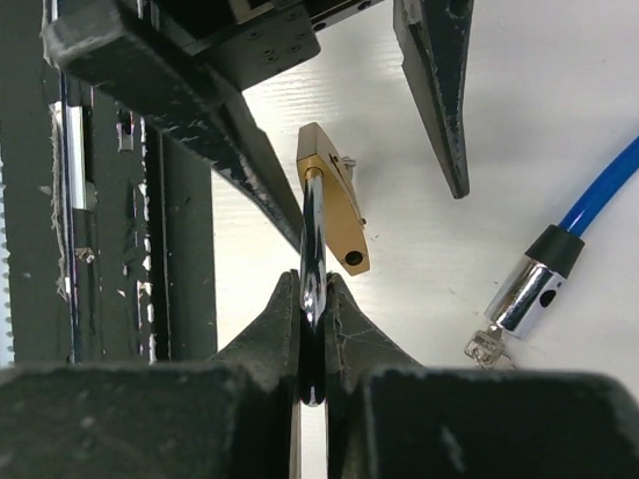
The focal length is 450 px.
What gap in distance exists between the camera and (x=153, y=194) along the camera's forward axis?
0.999 feet

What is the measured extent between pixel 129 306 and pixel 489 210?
23.9 centimetres

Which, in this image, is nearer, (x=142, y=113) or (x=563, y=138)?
(x=142, y=113)

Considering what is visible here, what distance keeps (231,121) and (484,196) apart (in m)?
0.160

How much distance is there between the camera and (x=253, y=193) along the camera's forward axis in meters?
0.162

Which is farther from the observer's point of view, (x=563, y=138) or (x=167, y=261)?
(x=167, y=261)

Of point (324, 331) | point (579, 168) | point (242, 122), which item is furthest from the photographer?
point (579, 168)

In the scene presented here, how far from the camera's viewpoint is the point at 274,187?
0.171 m

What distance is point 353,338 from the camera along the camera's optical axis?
91 millimetres

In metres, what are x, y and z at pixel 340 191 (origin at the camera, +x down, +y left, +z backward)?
(-0.018, -0.008, -0.172)

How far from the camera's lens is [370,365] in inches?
3.02

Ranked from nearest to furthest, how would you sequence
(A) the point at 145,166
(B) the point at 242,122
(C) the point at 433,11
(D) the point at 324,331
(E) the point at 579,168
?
(D) the point at 324,331 → (C) the point at 433,11 → (B) the point at 242,122 → (E) the point at 579,168 → (A) the point at 145,166

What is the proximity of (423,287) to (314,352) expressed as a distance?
7.04 inches

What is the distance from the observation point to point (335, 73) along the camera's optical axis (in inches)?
10.50

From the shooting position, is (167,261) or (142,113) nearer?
(142,113)

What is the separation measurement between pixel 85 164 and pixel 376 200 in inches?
7.85

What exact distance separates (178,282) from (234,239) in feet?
0.203

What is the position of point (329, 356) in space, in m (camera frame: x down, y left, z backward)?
(0.021, -0.002, -0.082)

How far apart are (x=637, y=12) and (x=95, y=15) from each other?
0.260m

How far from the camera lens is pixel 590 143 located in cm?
23.9

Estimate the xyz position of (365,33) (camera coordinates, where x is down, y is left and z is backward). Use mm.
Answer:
(-121, -27, -261)

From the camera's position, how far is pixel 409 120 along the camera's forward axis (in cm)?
25.9

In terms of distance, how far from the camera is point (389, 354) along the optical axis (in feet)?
0.270
